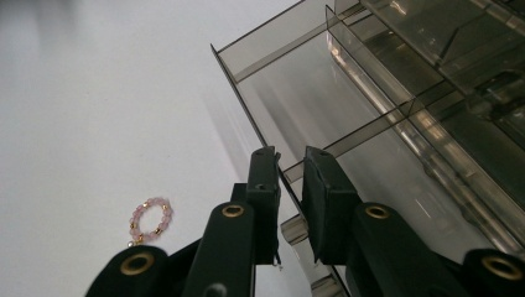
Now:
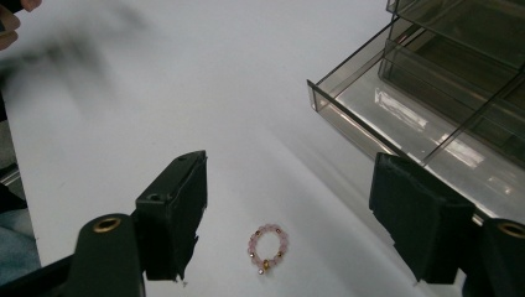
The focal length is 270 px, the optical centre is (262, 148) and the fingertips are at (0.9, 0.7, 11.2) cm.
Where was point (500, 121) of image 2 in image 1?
[416, 124]
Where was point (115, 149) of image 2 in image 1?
[56, 92]
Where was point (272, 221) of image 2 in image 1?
[163, 194]
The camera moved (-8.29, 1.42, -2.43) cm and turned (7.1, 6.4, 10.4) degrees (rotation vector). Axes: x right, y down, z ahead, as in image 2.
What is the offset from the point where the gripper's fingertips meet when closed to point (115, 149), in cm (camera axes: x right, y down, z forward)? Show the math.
In image 1: (56, 92)
Lens distortion: small
Without the rotation = (56, 92) rotated by (-7.1, -6.4, -10.4) degrees = (2, 166)
Disparity in x = 2 − 115 = -113 px
Pixels from centre = 2 − 262 = -260 px
Depth = (focal length × move right − pixels from centre × move ahead) ÷ disparity = (270 × (-8.29) − (-260) × (-2.43)) ÷ (-113) = (-2238.3 − 631.8) ÷ (-113) = -2870.1 ÷ (-113) = 25.4 cm
Right of the camera = (x − centre x) × depth ÷ focal length = (115 − 262) × 25.4 ÷ 270 = -13.8 cm
Down from the camera = (y − centre y) × depth ÷ focal length = (149 − 148) × 25.4 ÷ 270 = 0.1 cm
From the fingertips = (right, down, depth) − fingertips = (-13.8, 0.1, 25.4) − (0.9, 0.7, 11.2) = (-14.7, -0.6, 14.2) cm
Between the fingers? no
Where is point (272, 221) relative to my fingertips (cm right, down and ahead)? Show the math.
In image 1: (163, 194)
Lens distortion: small
Without the rotation = (163, 194) rotated by (-7.1, -6.4, -10.4) degrees = (137, 254)
Disparity in x = 137 − 272 = -135 px
Pixels from centre = 137 − 262 = -125 px
Depth = (focal length × move right − pixels from centre × move ahead) ÷ disparity = (270 × (-8.29) − (-125) × (-2.43)) ÷ (-135) = (-2238.3 − 303.75) ÷ (-135) = -2542.05 ÷ (-135) = 18.8 cm
Right of the camera = (x − centre x) × depth ÷ focal length = (272 − 262) × 18.8 ÷ 270 = 0.7 cm
Down from the camera = (y − centre y) × depth ÷ focal length = (221 − 148) × 18.8 ÷ 270 = 5.1 cm
From the fingertips = (right, down, depth) − fingertips = (0.7, 5.1, 18.8) − (0.9, 0.7, 11.2) = (-0.2, 4.4, 7.6) cm
Between the fingers? no
